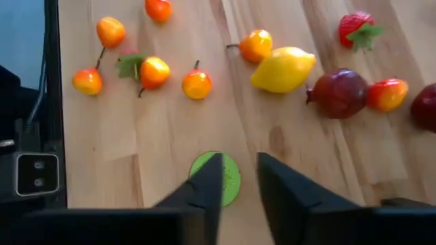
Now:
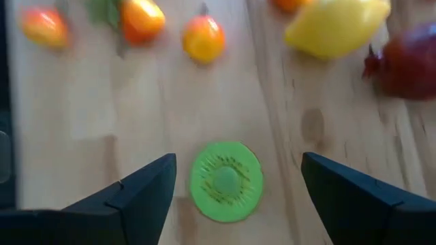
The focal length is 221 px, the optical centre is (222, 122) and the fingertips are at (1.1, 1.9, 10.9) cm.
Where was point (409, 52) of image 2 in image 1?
[325, 88]
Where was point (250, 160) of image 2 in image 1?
[230, 164]
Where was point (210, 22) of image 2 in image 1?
[201, 74]
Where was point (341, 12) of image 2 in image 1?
[282, 65]
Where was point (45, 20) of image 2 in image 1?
[90, 78]
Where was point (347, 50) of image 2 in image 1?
[292, 87]
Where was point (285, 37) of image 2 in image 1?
[250, 81]
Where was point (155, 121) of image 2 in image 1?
[165, 141]
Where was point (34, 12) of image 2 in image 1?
[83, 73]
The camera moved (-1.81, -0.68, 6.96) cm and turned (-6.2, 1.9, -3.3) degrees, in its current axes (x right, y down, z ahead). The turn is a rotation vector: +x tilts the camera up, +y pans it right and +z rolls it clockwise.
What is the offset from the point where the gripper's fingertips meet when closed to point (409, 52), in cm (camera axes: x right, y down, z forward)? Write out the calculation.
Same point in image 1: (325, 88)
Lens distortion: small
Without the rotation = (325, 88) rotated by (6.2, -1.9, 3.3) degrees = (321, 70)
Disparity in x = 321 − 409 = -88 px
Pixels from centre = 321 − 222 = 99 px
Depth = (focal length × move right − pixels from centre × move ahead) / disparity = (221 × (-1.81) − 99 × 6.96) / (-88) = (-400.01 − 689.04) / (-88) = -1089.05 / (-88) = 12.4 cm
Right of the camera ≈ 10.7 cm
Down from the camera ≈ -4.0 cm
Offset = (right, down, depth) − fingertips = (10.7, -4.0, 12.4) − (1.1, 1.9, 10.9) = (9.6, -5.9, 1.5) cm
Between the fingers? no
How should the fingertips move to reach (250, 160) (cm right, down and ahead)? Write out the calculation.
Same point in image 1: (230, 164)
Lens distortion: small
Without the rotation = (230, 164) rotated by (6.2, -1.9, 3.3) degrees = (221, 140)
Disparity in x = 221 − 250 = -29 px
Pixels from centre = 221 − 222 = -1 px
Depth = (focal length × move right − pixels from centre × move ahead) / disparity = (221 × (-1.81) − (-1) × 6.96) / (-29) = (-400.01 − (-6.96)) / (-29) = -393.05 / (-29) = 13.6 cm
Right of the camera = (x − centre x) × depth / focal length = (250 − 222) × 13.6 / 221 = 1.7 cm
Down from the camera = (y − centre y) × depth / focal length = (160 − 122) × 13.6 / 221 = 2.3 cm
Offset = (right, down, depth) − fingertips = (1.7, 2.3, 13.6) − (1.1, 1.9, 10.9) = (0.6, 0.4, 2.7) cm
Between the fingers? no
